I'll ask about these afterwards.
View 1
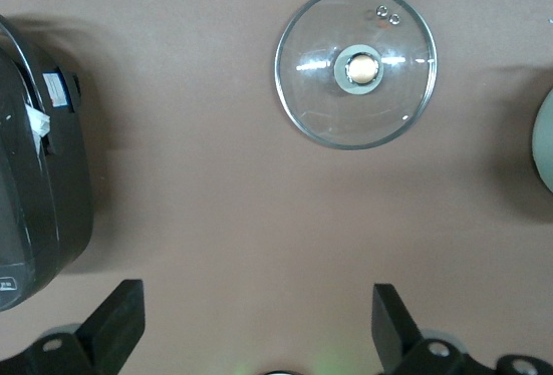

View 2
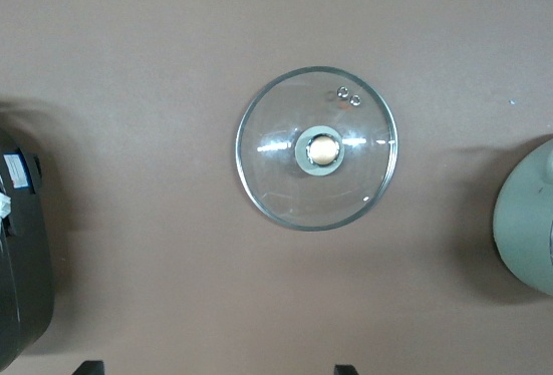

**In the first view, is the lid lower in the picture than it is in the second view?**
no

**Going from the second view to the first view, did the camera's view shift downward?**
yes

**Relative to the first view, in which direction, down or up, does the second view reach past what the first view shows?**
up

